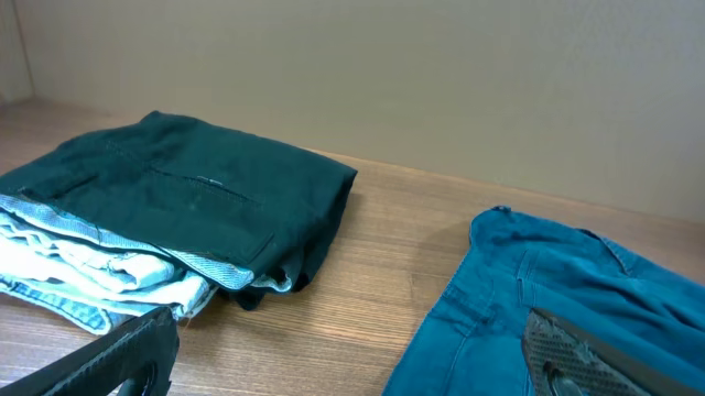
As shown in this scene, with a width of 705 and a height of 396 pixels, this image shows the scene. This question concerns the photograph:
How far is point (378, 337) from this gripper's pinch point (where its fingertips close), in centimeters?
22.5

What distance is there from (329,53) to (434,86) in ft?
0.552

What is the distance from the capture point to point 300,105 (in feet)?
1.914

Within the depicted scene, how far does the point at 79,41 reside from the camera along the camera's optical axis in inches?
21.77

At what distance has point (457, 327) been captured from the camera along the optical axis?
31.4cm

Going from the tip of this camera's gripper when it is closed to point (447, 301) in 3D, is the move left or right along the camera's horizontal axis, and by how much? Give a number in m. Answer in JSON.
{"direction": "right", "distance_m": 0.093}

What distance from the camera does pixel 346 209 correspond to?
470 millimetres

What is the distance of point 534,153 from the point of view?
23.69 inches

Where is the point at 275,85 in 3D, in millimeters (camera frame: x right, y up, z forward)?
(-123, 181, 570)

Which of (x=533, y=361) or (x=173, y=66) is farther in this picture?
(x=173, y=66)

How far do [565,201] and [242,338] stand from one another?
58.7 centimetres

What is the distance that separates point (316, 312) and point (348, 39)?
0.399 metres

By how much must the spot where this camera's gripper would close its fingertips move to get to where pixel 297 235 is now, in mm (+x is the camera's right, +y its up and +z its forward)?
(-46, 2, 206)

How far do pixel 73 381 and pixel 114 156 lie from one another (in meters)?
0.332

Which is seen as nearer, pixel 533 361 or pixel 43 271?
pixel 533 361

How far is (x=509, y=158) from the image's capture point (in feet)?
1.999

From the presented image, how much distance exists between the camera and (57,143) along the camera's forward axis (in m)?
0.486

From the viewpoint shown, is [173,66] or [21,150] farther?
[173,66]

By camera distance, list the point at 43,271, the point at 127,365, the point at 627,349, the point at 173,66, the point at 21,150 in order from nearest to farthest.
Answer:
the point at 127,365 < the point at 43,271 < the point at 627,349 < the point at 21,150 < the point at 173,66

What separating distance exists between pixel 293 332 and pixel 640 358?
1.016ft

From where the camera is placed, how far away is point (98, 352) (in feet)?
0.223

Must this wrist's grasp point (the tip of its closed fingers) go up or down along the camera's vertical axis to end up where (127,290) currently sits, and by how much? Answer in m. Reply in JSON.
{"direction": "down", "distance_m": 0.029}

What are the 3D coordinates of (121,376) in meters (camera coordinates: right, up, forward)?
(-0.048, -0.037, 0.073)

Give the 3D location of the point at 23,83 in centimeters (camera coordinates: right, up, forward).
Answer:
(-54.2, 19.0, 58.3)

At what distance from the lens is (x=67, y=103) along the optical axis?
59.9 centimetres

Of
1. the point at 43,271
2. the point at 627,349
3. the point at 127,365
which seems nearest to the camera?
the point at 127,365

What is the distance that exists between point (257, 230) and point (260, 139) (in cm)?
19.5
